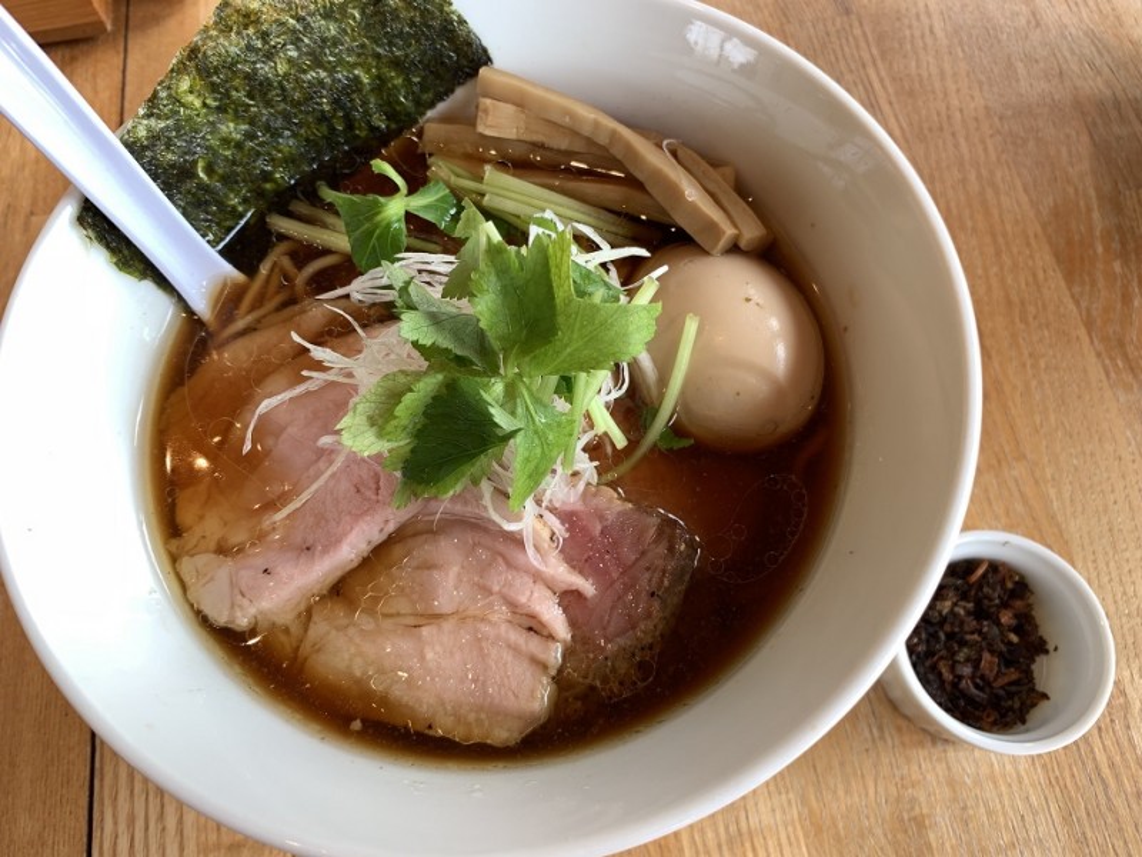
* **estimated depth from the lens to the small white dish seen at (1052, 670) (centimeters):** 28.4
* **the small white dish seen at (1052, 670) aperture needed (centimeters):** 5.0
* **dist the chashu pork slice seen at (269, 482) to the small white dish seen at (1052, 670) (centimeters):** 19.9
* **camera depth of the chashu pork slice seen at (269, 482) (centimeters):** 29.5
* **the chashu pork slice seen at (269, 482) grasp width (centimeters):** 5.8
